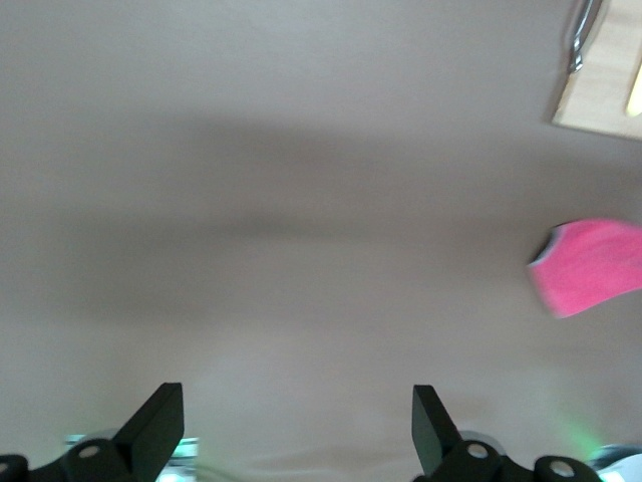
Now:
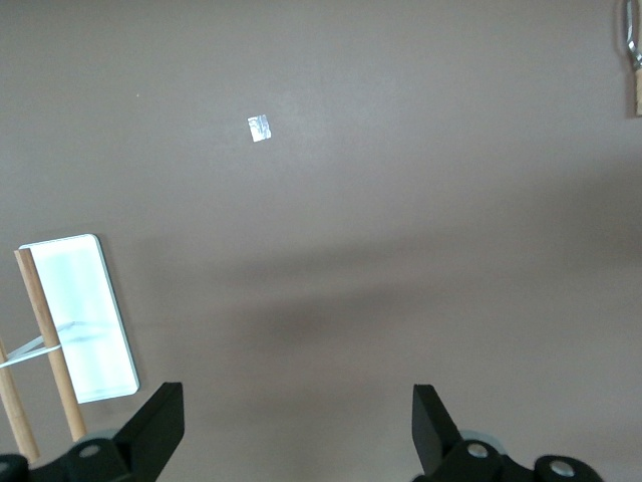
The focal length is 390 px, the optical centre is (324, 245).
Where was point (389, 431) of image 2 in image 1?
[221, 361]
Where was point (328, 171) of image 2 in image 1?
[206, 73]
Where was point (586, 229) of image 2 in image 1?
[464, 220]
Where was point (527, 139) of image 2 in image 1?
[440, 108]
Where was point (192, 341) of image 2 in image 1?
[4, 229]
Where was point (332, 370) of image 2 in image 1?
[171, 294]
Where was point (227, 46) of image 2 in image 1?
out of view
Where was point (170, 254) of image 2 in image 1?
out of view
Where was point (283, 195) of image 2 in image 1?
[143, 86]
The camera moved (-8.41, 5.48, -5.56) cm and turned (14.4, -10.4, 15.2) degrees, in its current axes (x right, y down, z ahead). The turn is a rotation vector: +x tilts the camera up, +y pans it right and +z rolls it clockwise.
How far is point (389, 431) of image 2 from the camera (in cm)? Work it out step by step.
Match in image 1: (221, 361)
Lens distortion: small
Corrected for the turn = (221, 361) rotated by (-14.4, 10.4, -15.2) degrees = (336, 490)
Shift in y = 490 - 431 = 59 px
Pixels from centre = 490 - 245 = 245 px
Depth = (focal length · move down - pixels from centre · move ahead) / shift = (390 · 5.48 - 245 · (-5.56)) / 59 = (2137.2 - (-1362.2)) / 59 = 3499.4 / 59 = 59.3 cm
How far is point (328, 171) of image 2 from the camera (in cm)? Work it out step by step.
Match in image 1: (206, 73)
Lens distortion: small
Corrected for the turn = (206, 73) rotated by (-14.4, 10.4, -15.2) degrees = (260, 208)
Shift in x = 260 - 328 = -68 px
Pixels from centre = 260 - 324 = -64 px
Depth = (focal length · move right - pixels from centre · move ahead) / shift = (390 · (-8.41) - (-64) · (-5.56)) / (-68) = (-3279.9 - 355.84) / (-68) = -3635.74 / (-68) = 53.5 cm
